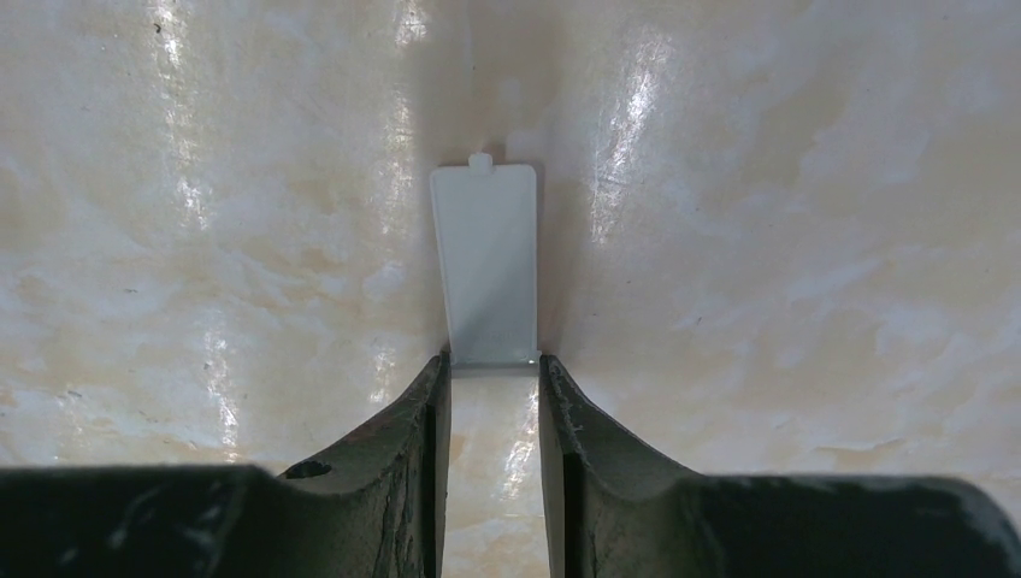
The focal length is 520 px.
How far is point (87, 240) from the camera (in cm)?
12.8
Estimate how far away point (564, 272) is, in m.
0.13
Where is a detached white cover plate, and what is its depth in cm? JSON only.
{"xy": [483, 193], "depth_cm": 12.0}
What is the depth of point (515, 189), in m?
0.12
